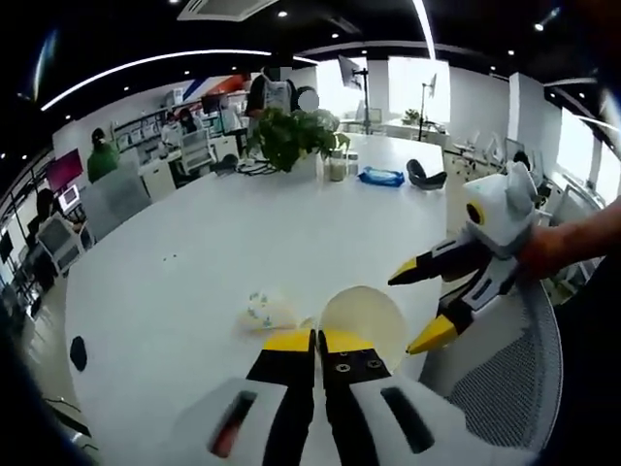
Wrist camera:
camera to point [317, 136] distance pls
Answer:
68.1 cm.
camera to point [184, 243] distance pls
Answer:
49.7 cm.
camera to point [244, 290] distance pls
Answer:
36.6 cm.
camera to point [206, 158] distance pls
Answer:
246.0 cm.
